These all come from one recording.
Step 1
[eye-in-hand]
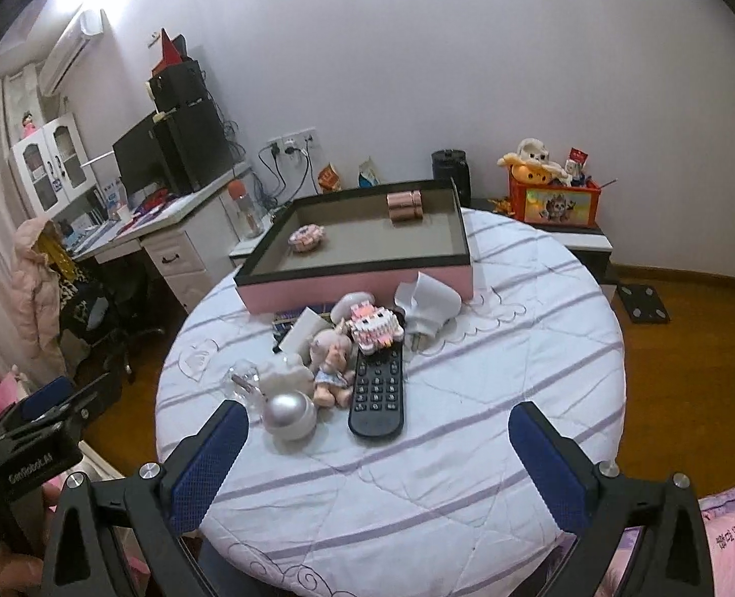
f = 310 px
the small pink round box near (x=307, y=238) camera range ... 46 centimeters
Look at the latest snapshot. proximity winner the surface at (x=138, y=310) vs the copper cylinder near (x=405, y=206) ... the copper cylinder near (x=405, y=206)
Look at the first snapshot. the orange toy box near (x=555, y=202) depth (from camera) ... 90 centimeters
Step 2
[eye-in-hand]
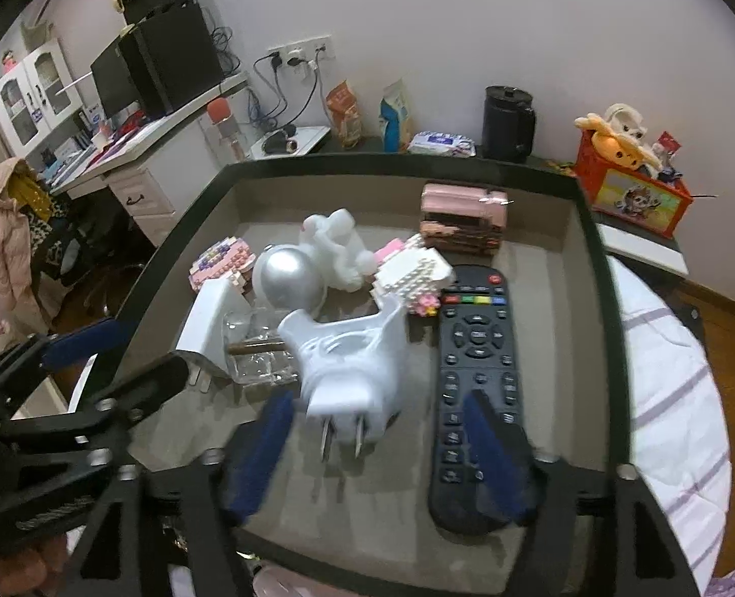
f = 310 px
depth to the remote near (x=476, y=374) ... 14 centimeters
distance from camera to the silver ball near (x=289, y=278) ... 17 centimeters
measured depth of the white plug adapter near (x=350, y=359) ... 12 centimeters
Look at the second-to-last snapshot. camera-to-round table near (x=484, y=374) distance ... 25 centimeters
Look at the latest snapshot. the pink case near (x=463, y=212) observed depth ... 18 centimeters
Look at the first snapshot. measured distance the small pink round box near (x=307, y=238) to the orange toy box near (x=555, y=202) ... 89 centimeters
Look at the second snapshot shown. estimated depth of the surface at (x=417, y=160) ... 20 centimeters
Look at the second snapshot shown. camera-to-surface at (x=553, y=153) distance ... 78 centimeters
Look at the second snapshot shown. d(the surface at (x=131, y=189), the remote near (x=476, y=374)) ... 108 centimeters
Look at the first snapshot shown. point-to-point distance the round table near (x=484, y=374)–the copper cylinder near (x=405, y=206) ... 30 centimeters
